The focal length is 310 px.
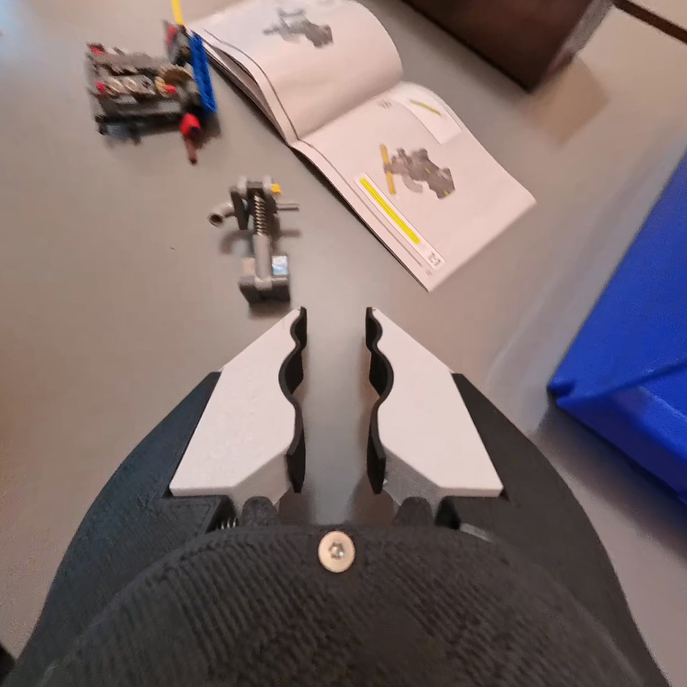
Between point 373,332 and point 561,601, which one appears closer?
point 561,601

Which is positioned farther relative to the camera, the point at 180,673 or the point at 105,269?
the point at 105,269

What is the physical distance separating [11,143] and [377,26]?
0.249m

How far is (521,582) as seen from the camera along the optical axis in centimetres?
4.8

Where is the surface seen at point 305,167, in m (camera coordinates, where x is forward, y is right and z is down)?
(0.197, -0.025, -0.115)

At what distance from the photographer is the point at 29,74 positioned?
19.8 cm

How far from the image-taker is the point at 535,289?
0.615ft

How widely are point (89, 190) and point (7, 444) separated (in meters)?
0.145

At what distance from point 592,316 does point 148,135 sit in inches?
11.63

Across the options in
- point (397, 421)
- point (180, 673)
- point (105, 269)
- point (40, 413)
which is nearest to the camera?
point (180, 673)

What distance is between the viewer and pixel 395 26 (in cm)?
24.1

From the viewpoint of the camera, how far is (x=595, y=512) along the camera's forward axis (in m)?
0.156

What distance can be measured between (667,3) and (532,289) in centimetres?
33.6

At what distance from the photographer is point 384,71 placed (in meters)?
0.212

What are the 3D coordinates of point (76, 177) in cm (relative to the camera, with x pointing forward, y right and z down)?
(18.0, -16.2, -10.1)

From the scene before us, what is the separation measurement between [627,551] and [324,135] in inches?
11.17

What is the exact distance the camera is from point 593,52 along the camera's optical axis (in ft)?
0.822

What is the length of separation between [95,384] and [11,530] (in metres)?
0.067

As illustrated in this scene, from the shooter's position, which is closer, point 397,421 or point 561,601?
point 561,601

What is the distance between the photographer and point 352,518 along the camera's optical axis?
0.146 m

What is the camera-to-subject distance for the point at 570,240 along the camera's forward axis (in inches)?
7.84

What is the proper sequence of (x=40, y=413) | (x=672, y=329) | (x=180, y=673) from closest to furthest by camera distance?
(x=180, y=673)
(x=672, y=329)
(x=40, y=413)

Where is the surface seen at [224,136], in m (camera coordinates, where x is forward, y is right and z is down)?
(0.198, -0.079, -0.137)
